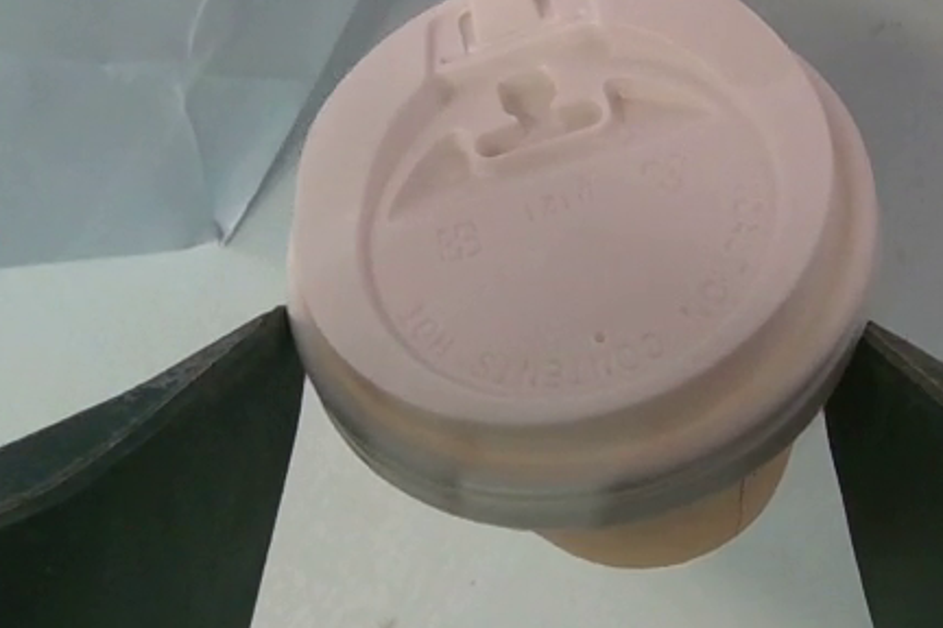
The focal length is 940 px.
**Question:** How far away from the viewer does the takeout coffee sit? (Unit: m) Reply in plain English.
**Answer:** The distance between the camera and the takeout coffee comes out to 0.121 meters.

**Question:** Which direction and how far sideways to align the fingertips with the takeout coffee? (Unit: m) Reply in plain English.
**Answer:** For the fingers to line up with the takeout coffee, the hand should shift 0.004 meters right.

